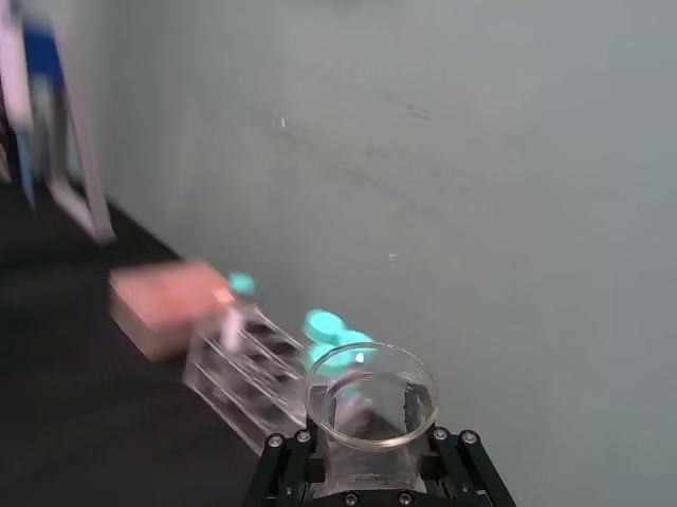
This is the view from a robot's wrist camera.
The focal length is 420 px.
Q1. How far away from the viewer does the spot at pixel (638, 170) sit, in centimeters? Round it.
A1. 51

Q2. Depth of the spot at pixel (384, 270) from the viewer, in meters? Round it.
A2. 0.75

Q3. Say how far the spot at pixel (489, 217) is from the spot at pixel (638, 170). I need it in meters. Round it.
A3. 0.19

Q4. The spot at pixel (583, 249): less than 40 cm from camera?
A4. nope

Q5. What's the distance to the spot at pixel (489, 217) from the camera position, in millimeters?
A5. 626

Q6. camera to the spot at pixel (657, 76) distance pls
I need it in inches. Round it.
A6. 19

